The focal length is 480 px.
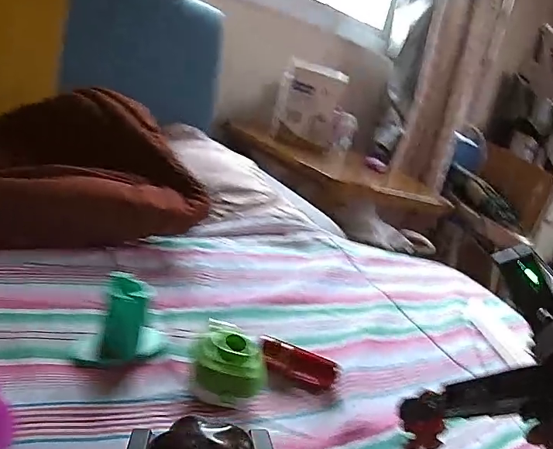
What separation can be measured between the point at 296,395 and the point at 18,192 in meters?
0.312

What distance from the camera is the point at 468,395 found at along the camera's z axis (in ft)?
0.866

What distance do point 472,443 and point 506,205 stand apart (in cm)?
172.8

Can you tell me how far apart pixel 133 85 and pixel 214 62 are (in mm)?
209

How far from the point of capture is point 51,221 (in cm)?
42.1

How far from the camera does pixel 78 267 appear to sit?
41.6 centimetres

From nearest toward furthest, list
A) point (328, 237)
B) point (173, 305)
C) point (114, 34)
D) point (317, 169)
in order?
point (173, 305)
point (328, 237)
point (114, 34)
point (317, 169)

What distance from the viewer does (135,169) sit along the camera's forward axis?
53.8 cm

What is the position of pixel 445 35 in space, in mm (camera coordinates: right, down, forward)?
(620, -695, 1550)

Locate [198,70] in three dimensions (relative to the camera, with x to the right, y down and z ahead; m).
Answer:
(-0.165, -0.356, 1.044)

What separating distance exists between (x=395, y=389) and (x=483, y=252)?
1.715m

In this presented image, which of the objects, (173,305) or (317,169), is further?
(317,169)

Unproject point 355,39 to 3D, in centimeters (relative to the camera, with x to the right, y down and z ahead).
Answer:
(30.0, -67.8, 162.9)

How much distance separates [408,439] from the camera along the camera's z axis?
13.34 inches

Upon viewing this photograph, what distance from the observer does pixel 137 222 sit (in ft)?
1.518

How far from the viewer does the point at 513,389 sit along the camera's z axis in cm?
24.3

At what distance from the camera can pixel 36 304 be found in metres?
0.342

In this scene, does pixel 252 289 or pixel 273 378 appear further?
pixel 252 289

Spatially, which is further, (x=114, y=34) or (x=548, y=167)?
(x=548, y=167)

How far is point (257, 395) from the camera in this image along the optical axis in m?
0.335

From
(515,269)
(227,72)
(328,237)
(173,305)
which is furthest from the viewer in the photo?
(227,72)

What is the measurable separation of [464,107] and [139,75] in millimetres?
1259

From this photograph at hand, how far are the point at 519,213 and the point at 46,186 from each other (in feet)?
6.929
